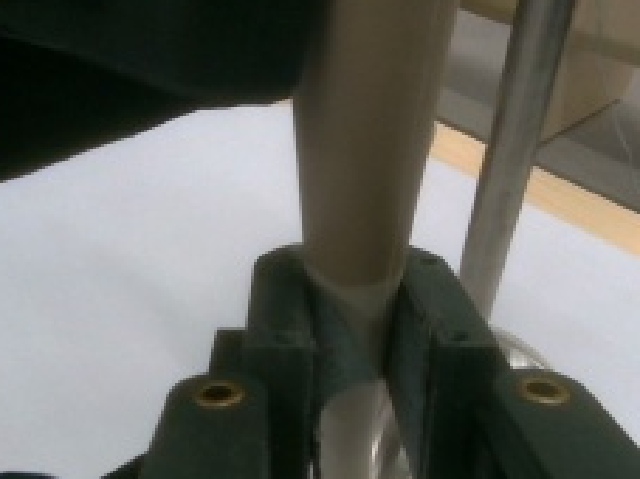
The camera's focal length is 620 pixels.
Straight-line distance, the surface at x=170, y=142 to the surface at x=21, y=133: 0.13 meters.
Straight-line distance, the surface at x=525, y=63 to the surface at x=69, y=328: 0.30 meters.
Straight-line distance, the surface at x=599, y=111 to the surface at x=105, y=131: 2.02 meters.
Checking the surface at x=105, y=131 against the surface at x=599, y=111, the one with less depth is the surface at x=105, y=131.
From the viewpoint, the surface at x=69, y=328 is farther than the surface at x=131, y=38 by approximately 0.31 meters.
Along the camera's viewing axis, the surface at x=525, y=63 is 0.21 meters out.
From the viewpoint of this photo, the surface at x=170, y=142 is 0.55 meters away.
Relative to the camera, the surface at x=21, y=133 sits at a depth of 0.53 meters.
